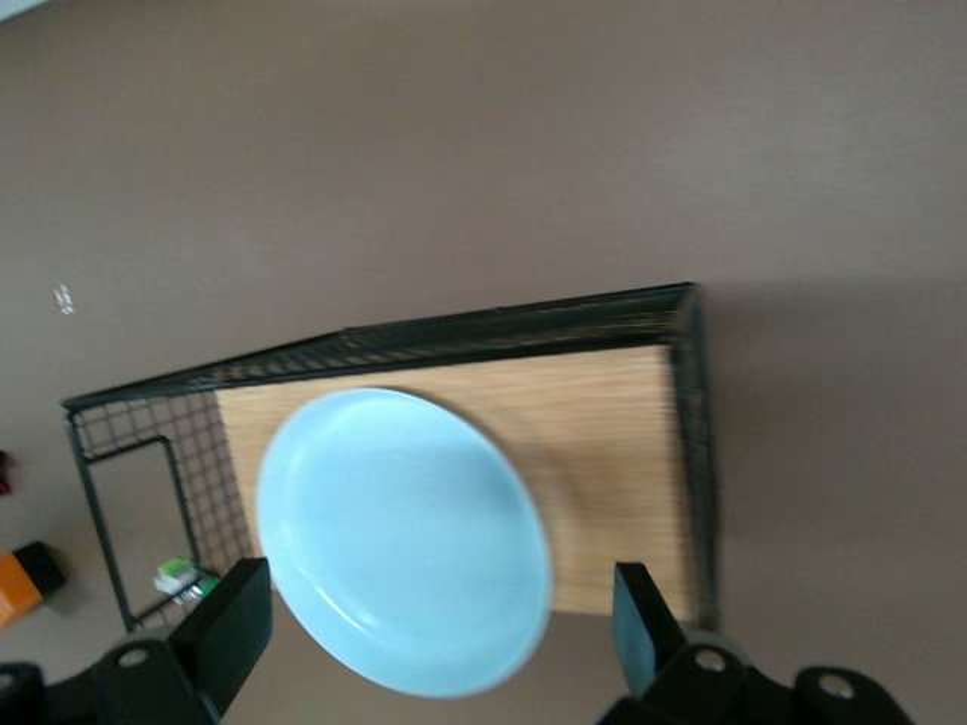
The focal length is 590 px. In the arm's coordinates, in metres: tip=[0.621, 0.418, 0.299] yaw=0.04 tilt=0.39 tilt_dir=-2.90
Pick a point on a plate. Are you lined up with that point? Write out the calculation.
Plate: pixel (401, 532)
Going straight down, the gripper lands at: (559, 445)
Gap right in the picture ~ -0.084 m
Gap up in the picture ~ -0.058 m
Picture right, in the arm's axes = (cos(yaw), sin(yaw)) = (cos(0.04), sin(0.04)) = (0.999, 0.040)
Picture up, in the arm's axes = (-sin(yaw), cos(yaw)) = (-0.040, 0.999)
Move = gap right * picture right + gap up * picture up = -0.084 * (0.999, 0.040) + (-0.058) * (-0.040, 0.999) = (-0.082, -0.061) m
Target = tip + move = (0.621, 0.418) + (-0.082, -0.061) = (0.539, 0.357) m
Length of the move = sqrt((-0.082)**2 + (-0.061)**2) = 0.102 m
Lined up (within 0.02 m)? 0.102 >= 0.02, so no
